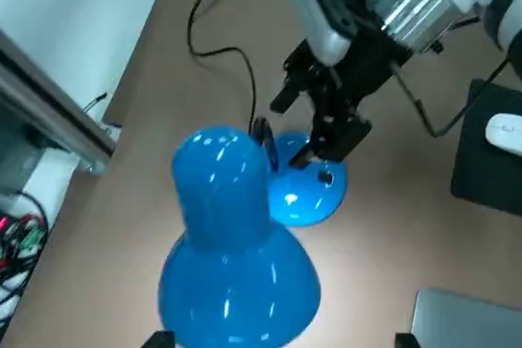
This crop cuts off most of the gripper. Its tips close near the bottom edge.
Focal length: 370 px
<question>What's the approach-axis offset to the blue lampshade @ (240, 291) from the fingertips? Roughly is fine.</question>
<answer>The blue lampshade @ (240, 291) is 6 cm ahead.</answer>
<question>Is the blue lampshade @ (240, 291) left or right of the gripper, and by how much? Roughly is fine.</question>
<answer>3 cm left, roughly.</answer>
